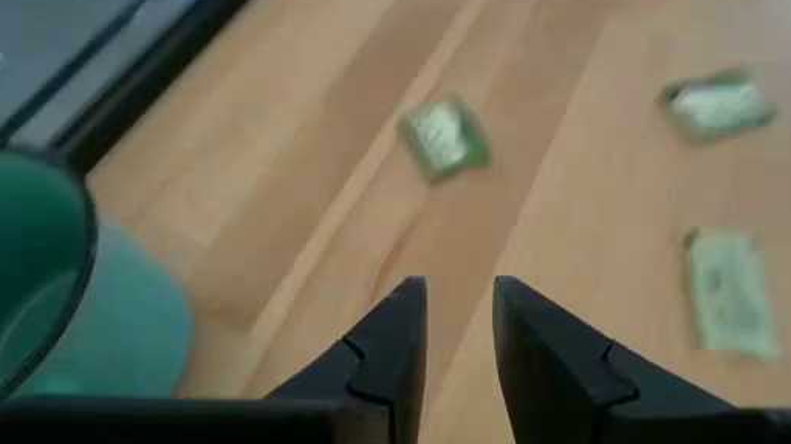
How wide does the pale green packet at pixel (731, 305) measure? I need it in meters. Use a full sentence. The real-world width of the pale green packet at pixel (731, 305) is close to 0.04 meters.
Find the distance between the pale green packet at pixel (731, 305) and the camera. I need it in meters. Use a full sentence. The distance between the lens and the pale green packet at pixel (731, 305) is 0.23 meters.
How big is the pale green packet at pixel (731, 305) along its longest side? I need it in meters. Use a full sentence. The longest visible dimension of the pale green packet at pixel (731, 305) is 0.06 meters.
